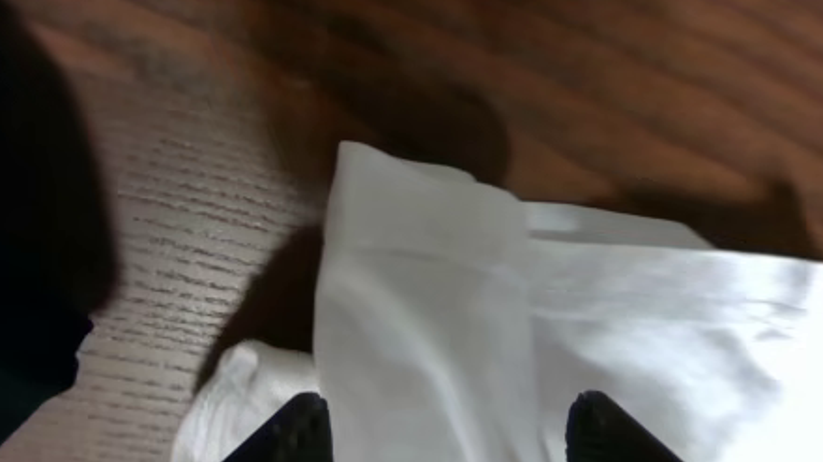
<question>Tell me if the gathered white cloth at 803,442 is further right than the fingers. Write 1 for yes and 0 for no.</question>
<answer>1</answer>
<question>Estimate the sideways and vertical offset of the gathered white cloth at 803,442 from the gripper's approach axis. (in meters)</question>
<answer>right: 0.100 meters; down: 0.062 meters</answer>
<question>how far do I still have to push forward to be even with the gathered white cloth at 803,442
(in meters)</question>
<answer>0.053 meters</answer>
